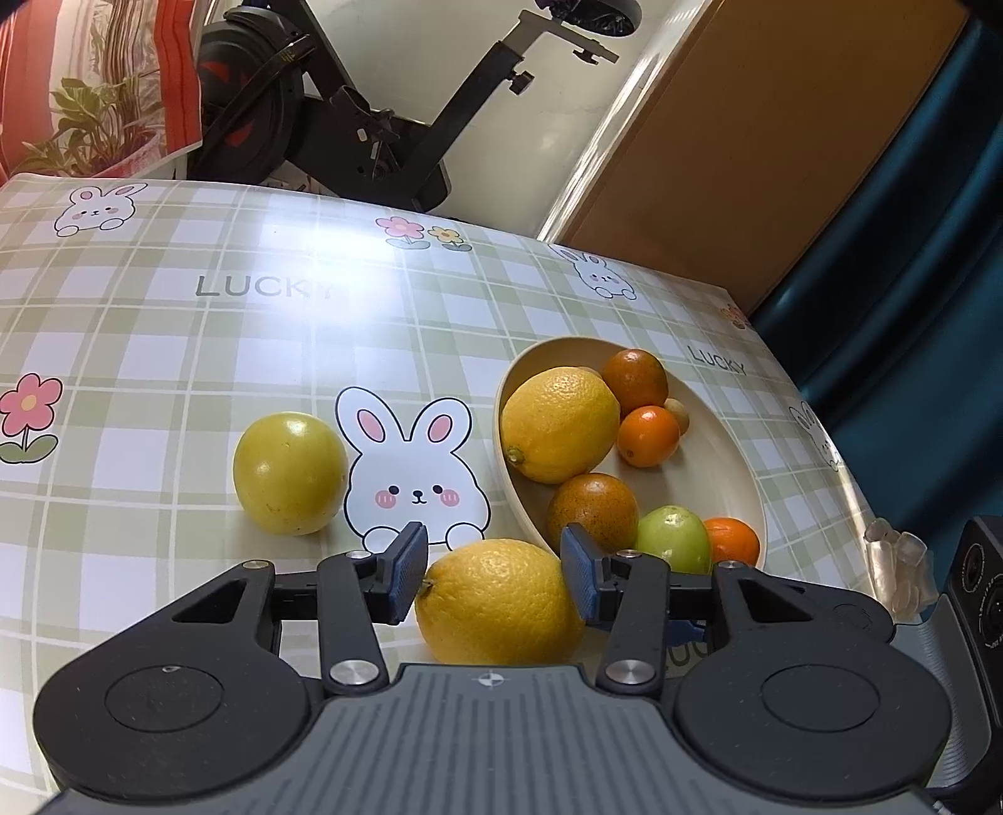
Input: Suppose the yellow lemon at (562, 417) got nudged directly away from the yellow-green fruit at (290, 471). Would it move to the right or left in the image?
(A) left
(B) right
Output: B
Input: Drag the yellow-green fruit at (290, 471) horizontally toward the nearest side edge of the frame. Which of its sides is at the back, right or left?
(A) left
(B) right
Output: B
